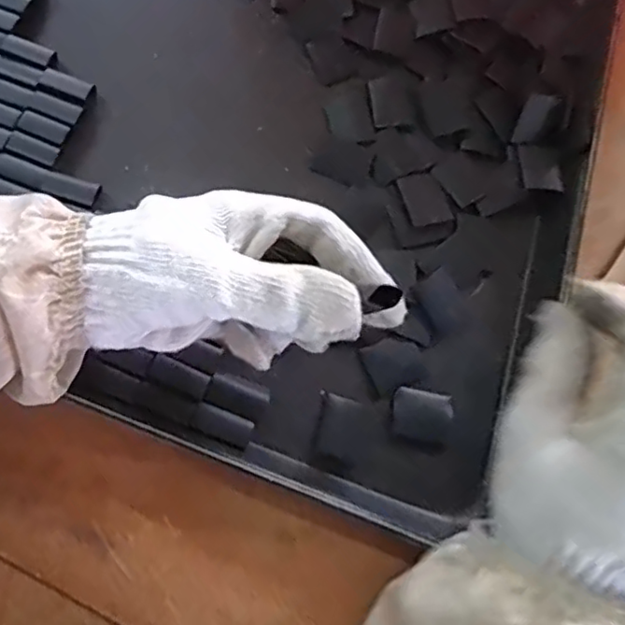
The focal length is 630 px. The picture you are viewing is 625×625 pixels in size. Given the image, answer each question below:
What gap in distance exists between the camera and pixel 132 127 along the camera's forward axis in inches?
14.48

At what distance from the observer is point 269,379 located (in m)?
0.36

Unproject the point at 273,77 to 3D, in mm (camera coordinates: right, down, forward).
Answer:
(-26, -154, 395)

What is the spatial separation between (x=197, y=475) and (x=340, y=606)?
9.2 centimetres

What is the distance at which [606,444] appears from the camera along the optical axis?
0.28 meters

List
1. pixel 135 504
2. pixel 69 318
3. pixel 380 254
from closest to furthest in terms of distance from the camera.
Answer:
pixel 69 318
pixel 135 504
pixel 380 254

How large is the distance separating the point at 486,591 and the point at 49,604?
212mm

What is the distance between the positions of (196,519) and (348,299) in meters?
0.17

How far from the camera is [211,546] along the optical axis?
0.35m

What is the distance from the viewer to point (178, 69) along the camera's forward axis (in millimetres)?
384

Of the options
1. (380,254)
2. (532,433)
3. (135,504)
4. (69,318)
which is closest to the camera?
(69,318)

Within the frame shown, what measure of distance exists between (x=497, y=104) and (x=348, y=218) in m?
0.12

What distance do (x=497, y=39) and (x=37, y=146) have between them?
30.0cm

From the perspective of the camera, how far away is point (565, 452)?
0.29 m

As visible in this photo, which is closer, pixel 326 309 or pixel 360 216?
pixel 326 309

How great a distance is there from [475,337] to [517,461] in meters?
0.10

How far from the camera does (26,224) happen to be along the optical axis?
236mm

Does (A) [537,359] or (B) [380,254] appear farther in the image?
(B) [380,254]

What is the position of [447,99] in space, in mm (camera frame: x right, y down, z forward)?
(82, -137, 408)

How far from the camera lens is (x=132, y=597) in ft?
1.09

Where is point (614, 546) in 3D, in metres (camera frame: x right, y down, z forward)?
(0.102, 0.080, 0.277)

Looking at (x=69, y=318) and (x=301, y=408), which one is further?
(x=301, y=408)

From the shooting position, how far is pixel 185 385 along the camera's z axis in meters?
0.34
